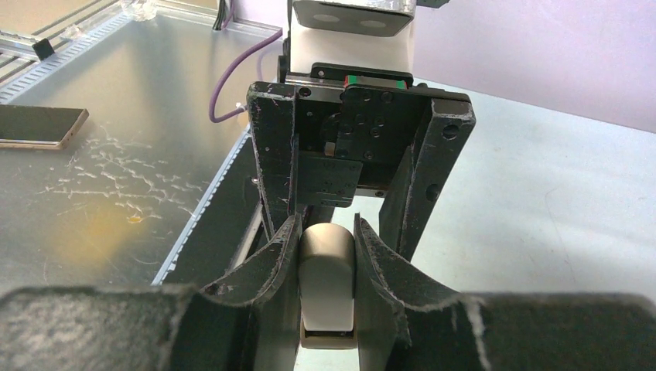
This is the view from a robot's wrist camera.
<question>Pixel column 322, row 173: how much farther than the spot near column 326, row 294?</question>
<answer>0.065 meters</answer>
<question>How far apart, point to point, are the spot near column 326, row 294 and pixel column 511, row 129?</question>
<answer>0.594 meters</answer>
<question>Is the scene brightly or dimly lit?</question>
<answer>The scene is brightly lit, with the pale surface on the right looking especially bright.</answer>
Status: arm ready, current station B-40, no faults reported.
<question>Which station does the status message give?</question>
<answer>The status message gives station B-40.</answer>
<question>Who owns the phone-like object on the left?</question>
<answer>Can't tell from the photo.</answer>
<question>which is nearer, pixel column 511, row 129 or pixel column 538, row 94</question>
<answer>pixel column 511, row 129</answer>
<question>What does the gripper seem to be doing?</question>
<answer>It seems to be gripping or about to grip a small beige and white object between its dark fingers.</answer>
